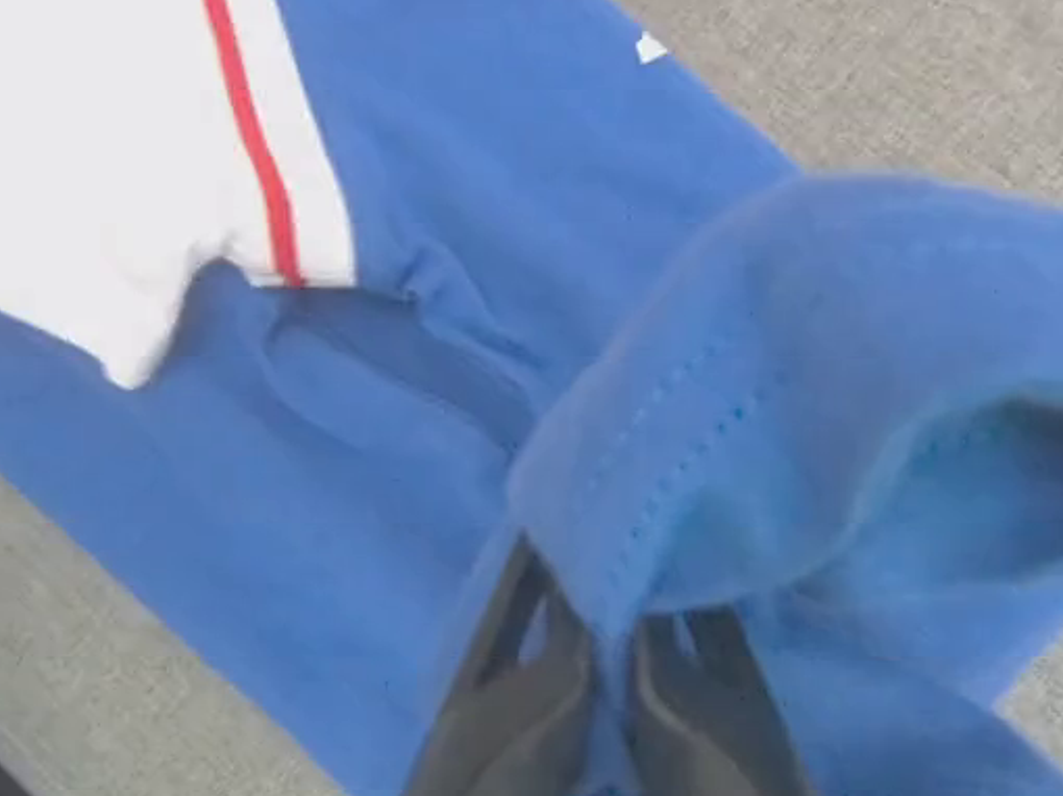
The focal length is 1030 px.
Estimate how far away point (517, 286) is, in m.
0.208
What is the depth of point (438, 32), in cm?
21.9
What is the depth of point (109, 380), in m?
0.218
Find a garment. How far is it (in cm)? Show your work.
Pixel: (276, 432)
Edges: (298, 736), (706, 92)
Size in the image = √((706 - 298)² + (736 - 92)²) = 762 px
Physical size ≈ 15.8 cm
Depth = focal length · physical size / size in the image = 1030 · 15.8 / 762 = 21.4 cm
